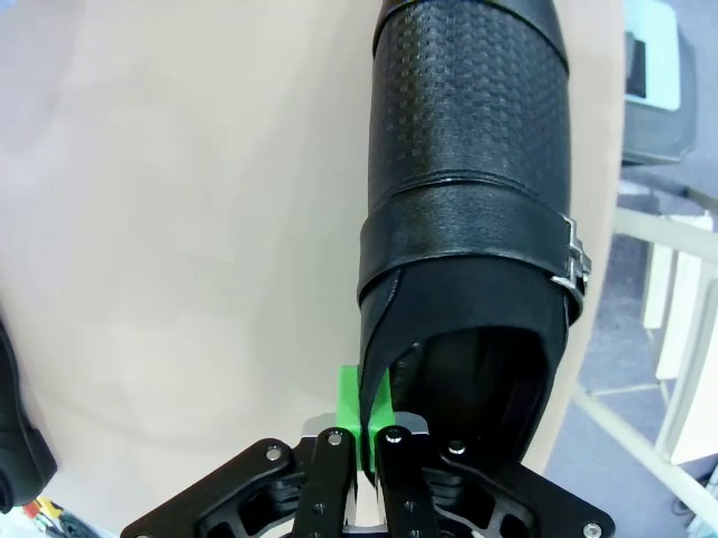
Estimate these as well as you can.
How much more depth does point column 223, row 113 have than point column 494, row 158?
7.0 centimeters
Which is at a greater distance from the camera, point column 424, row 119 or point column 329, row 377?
point column 329, row 377
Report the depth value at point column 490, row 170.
11.8 centimeters
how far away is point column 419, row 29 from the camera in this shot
13.1 centimeters
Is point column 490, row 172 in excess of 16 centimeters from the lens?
no
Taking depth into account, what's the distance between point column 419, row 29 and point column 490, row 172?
6.4 centimeters
